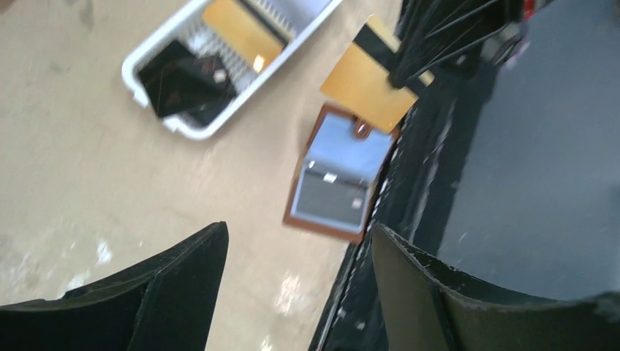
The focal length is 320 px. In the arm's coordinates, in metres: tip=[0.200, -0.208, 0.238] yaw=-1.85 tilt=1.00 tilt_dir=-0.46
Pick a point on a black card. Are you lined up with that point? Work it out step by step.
Black card: at (183, 77)
Going straight down, the gripper lands at: (252, 222)
Offset right in the image: about -0.078 m
Offset up in the image: about 0.146 m
Image right, in the arm's axes = (cos(yaw), sin(yaw)) = (cos(-1.85), sin(-1.85)) = (-0.276, -0.961)
Image up, in the arm's axes = (-sin(yaw), cos(yaw)) = (0.961, -0.276)
Move = offset right * image right + offset up * image up = -0.078 * (-0.276, -0.961) + 0.146 * (0.961, -0.276) = (0.162, 0.035) m
Target = tip + move = (0.200, -0.208) + (0.162, 0.035) = (0.362, -0.173) m
Distance to move = sqrt(0.162^2 + 0.035^2) = 0.166 m
Lined up (within 0.02 m)? 0.166 >= 0.02, so no
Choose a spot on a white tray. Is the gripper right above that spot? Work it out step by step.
White tray: at (130, 67)
Going straight down, the gripper lands at: (252, 222)
Offset right in the image: about -0.125 m
Offset up in the image: about 0.147 m
Image right, in the arm's axes = (cos(yaw), sin(yaw)) = (cos(-1.85), sin(-1.85)) = (-0.276, -0.961)
Image up, in the arm's axes = (-sin(yaw), cos(yaw)) = (0.961, -0.276)
Move = offset right * image right + offset up * image up = -0.125 * (-0.276, -0.961) + 0.147 * (0.961, -0.276) = (0.176, 0.080) m
Target = tip + move = (0.200, -0.208) + (0.176, 0.080) = (0.376, -0.128) m
Distance to move = sqrt(0.176^2 + 0.080^2) = 0.193 m
Lined up (within 0.02 m)? 0.193 >= 0.02, so no
